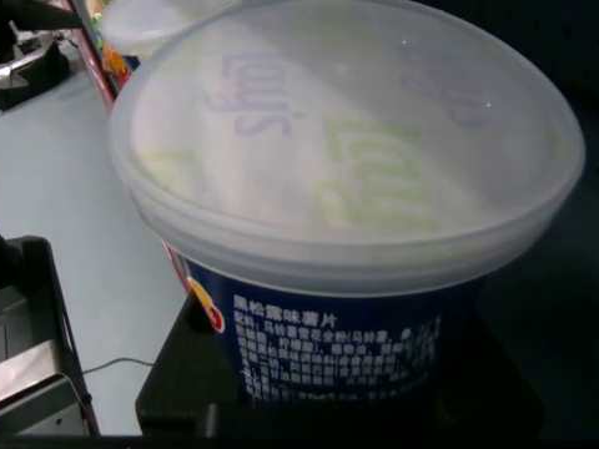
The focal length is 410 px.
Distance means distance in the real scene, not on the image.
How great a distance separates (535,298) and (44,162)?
2.431m

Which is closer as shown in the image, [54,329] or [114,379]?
[54,329]

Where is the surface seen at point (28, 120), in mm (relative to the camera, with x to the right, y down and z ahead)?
(-1698, -652, 2443)

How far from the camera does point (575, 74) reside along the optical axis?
0.320 metres

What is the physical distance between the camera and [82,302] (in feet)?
4.882

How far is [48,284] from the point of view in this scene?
0.541m

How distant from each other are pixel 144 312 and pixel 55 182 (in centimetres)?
101.2

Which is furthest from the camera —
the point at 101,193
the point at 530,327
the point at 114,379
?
the point at 101,193

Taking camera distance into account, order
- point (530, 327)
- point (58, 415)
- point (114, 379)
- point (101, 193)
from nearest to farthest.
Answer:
point (530, 327)
point (58, 415)
point (114, 379)
point (101, 193)

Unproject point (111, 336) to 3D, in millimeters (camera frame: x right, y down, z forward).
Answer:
(-659, 392, 1389)

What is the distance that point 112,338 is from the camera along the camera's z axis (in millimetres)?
1381

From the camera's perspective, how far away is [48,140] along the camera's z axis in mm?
2264

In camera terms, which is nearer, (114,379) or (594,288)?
(594,288)

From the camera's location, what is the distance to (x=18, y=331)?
0.489m

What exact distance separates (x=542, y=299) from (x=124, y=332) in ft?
4.616

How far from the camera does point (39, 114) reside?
2.470 meters

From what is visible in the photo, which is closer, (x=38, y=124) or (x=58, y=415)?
(x=58, y=415)

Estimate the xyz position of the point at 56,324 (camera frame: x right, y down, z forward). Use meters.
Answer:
(-0.308, 0.128, 0.498)

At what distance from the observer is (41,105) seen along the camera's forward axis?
2.540 m

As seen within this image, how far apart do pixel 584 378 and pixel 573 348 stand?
1.8 centimetres

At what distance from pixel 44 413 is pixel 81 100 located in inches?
100.58

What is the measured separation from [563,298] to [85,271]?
5.522 feet

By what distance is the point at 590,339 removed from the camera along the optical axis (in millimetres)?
259
